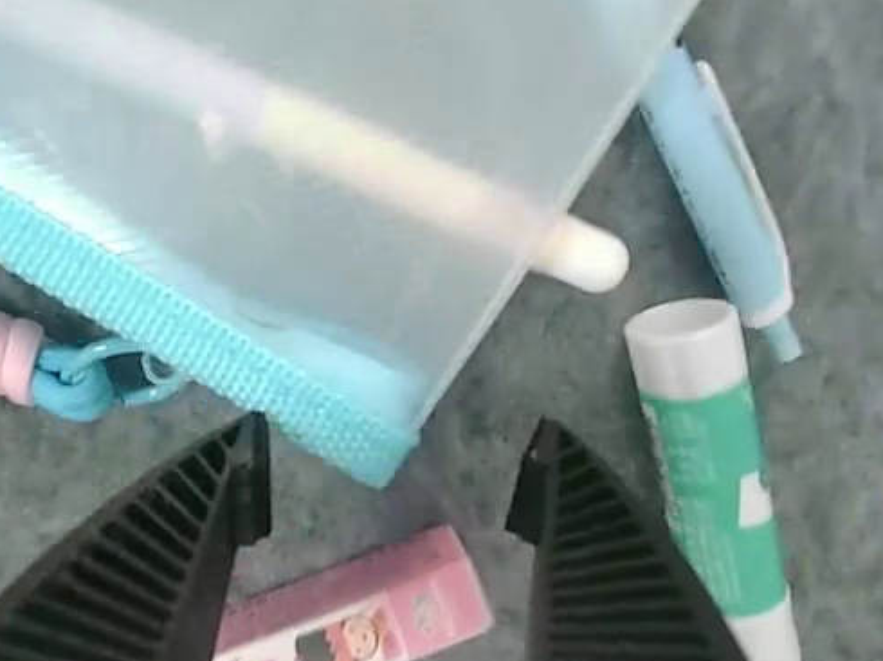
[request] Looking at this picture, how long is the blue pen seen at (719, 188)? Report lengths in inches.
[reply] 2.7 in.
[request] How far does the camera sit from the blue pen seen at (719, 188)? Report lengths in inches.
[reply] 6.2 in.
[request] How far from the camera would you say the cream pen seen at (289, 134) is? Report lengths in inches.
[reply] 5.7 in.
